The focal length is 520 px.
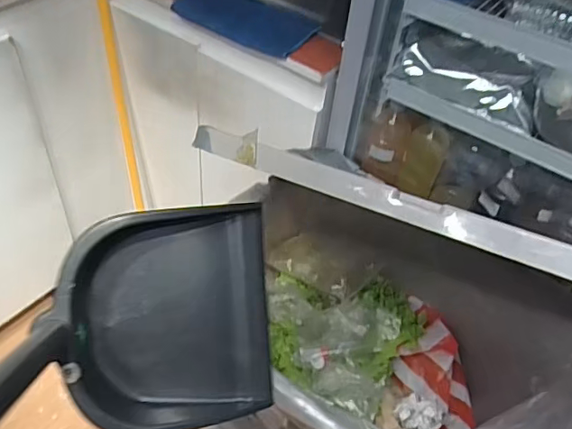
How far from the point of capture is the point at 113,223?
1.685 ft

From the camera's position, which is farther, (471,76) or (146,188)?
(146,188)

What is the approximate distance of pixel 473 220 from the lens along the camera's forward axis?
0.496 m

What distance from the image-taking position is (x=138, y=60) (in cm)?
120.9

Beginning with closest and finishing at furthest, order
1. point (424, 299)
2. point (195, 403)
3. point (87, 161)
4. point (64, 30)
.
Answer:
point (195, 403) → point (424, 299) → point (64, 30) → point (87, 161)

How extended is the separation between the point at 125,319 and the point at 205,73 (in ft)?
2.135

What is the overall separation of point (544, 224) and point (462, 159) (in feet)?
0.603

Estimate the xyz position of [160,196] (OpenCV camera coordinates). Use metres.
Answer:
(-0.339, -0.050, 1.396)

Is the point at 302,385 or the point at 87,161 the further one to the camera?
the point at 87,161

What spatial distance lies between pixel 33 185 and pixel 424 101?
0.918 m

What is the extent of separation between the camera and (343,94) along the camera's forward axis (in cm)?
91.9

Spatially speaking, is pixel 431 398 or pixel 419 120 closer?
pixel 431 398

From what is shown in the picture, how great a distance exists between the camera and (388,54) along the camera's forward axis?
965 millimetres

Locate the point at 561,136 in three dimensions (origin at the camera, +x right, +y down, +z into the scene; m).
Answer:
(0.421, -0.119, 0.812)

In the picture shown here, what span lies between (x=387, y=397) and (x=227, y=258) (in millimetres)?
429

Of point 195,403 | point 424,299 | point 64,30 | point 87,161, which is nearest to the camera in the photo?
point 195,403

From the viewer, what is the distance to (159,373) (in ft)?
1.905

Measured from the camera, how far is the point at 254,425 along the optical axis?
97.3 cm

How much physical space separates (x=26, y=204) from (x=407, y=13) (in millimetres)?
964

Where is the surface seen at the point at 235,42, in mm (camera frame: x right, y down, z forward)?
(-91, -311, 946)

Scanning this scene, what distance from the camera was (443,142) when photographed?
3.265 feet

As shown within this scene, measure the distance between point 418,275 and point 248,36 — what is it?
54.7cm

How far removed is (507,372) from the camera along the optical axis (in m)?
0.894
